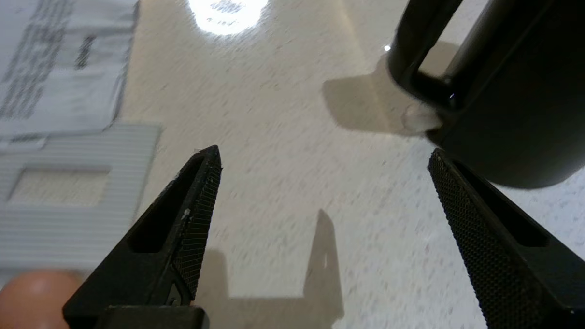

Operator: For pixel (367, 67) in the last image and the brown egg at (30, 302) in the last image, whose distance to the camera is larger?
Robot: pixel (367, 67) in the last image
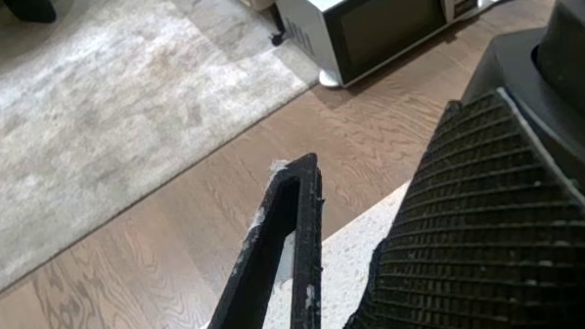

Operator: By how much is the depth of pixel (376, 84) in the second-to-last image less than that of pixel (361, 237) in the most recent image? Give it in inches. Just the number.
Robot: 6.0
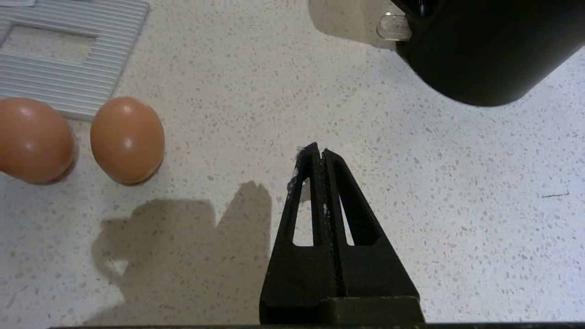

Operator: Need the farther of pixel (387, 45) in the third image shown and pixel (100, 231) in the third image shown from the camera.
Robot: pixel (387, 45) in the third image shown
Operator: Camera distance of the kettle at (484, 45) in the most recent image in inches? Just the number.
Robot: 8.2
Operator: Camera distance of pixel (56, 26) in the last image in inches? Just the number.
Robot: 9.8
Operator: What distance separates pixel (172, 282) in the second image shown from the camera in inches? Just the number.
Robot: 62.9
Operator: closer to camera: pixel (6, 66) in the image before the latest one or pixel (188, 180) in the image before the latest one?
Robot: pixel (188, 180) in the image before the latest one
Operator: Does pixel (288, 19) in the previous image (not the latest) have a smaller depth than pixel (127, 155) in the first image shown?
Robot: No
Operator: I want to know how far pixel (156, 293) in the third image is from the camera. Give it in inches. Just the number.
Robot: 7.5
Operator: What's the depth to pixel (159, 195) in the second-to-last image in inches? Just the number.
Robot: 71.9
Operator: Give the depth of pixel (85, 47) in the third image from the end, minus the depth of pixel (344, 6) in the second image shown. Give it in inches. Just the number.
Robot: -54.2
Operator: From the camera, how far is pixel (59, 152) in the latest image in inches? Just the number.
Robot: 7.0
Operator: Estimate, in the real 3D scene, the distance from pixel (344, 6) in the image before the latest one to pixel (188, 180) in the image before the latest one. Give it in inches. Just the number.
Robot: 25.6
